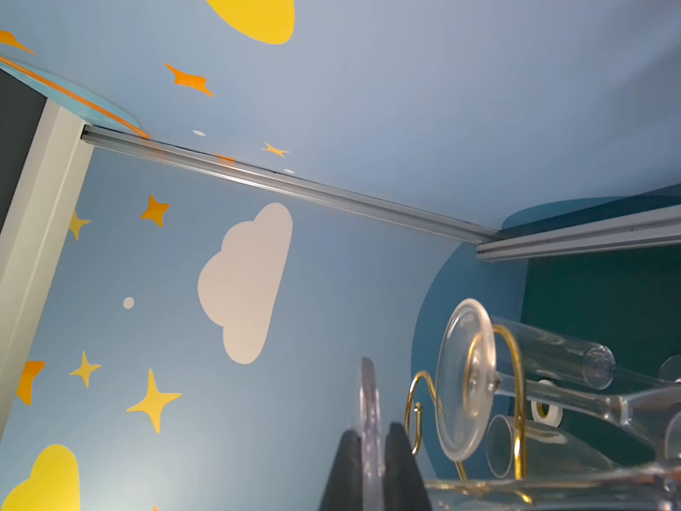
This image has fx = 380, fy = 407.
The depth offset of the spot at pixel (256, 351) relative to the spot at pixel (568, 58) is 53.4 centimetres.
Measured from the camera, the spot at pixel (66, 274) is 79.5 centimetres away.
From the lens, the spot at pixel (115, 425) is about 78.3 centimetres away.
